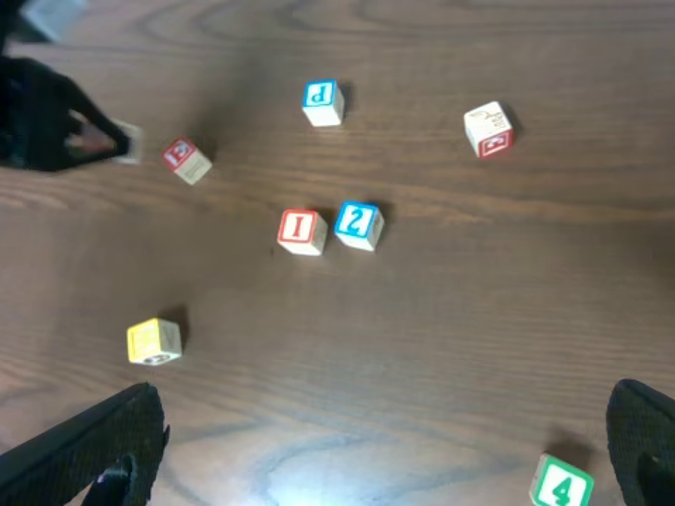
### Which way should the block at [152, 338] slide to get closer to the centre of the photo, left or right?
right

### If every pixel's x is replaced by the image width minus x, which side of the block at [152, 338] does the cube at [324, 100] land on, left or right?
left

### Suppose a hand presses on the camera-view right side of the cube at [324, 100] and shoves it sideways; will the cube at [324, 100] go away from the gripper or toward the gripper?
away from the gripper

